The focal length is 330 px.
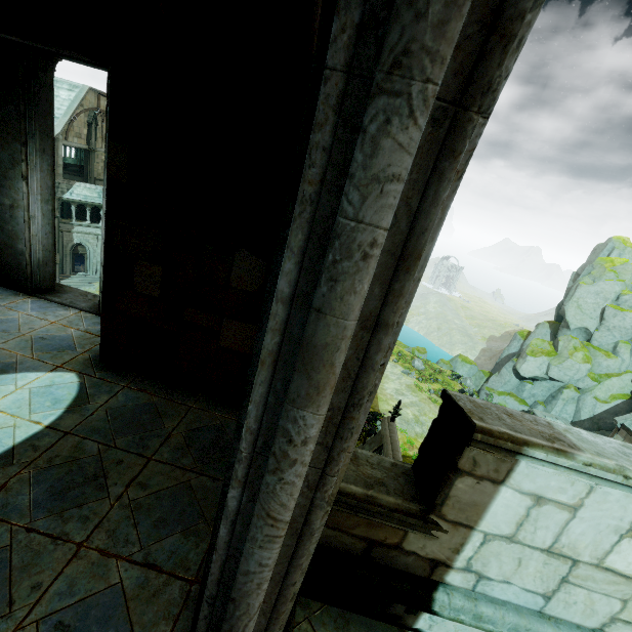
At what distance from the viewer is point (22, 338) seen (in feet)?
15.6

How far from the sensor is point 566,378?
1311 inches

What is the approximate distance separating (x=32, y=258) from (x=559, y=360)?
134 ft

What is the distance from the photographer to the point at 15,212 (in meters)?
5.40

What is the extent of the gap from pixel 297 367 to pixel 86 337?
214 inches

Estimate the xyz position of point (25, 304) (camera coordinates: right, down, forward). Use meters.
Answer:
(-4.95, -0.19, 5.57)

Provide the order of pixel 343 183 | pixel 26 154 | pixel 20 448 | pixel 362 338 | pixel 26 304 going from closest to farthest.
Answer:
pixel 343 183, pixel 362 338, pixel 20 448, pixel 26 154, pixel 26 304

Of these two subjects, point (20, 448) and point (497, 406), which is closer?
point (497, 406)

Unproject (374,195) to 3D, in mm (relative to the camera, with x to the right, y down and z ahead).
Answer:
(156, -320, 868)

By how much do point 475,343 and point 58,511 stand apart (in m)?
77.2

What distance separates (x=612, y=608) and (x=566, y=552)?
2.15 feet

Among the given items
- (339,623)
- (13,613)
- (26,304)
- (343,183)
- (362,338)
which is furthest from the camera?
(26,304)

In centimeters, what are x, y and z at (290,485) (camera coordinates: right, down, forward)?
(-10, 64, 124)

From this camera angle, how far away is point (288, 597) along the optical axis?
159 centimetres

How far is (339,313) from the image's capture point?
3.26 feet

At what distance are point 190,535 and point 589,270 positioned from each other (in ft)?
153

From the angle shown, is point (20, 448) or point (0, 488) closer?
point (0, 488)

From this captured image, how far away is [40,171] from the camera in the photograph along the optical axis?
5256 mm

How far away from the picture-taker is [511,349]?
42.8 metres

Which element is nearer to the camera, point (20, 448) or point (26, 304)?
point (20, 448)

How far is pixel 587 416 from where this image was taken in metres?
31.7

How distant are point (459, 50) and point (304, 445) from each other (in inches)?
48.1

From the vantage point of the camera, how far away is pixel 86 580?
8.00 ft
